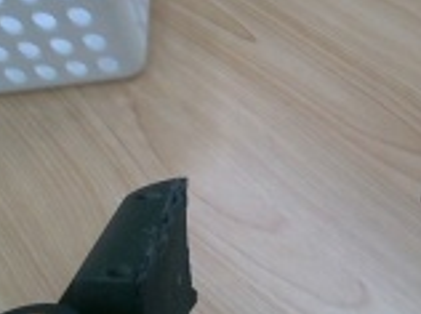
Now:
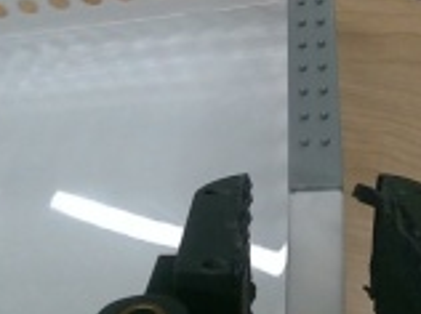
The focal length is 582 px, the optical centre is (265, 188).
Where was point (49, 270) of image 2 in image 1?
out of view
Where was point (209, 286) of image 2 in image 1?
on the gripper
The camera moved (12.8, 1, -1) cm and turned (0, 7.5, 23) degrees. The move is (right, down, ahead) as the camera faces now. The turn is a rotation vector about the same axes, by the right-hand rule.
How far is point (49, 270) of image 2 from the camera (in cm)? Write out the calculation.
Match in image 1: out of view, so can't triangulate
Estimated depth ≈ 20.3 cm
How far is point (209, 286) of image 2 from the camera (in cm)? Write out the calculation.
Match in image 1: it moves with the camera, so can't triangulate
Estimated depth ≈ 7.3 cm
